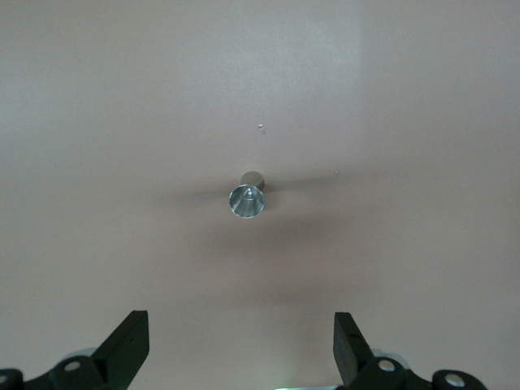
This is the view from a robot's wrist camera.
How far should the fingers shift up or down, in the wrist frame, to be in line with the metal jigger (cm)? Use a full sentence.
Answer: In the tool frame, the up-or-down offset from the tool line to the metal jigger is 3.8 cm up.
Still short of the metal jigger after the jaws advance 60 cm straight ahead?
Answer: no
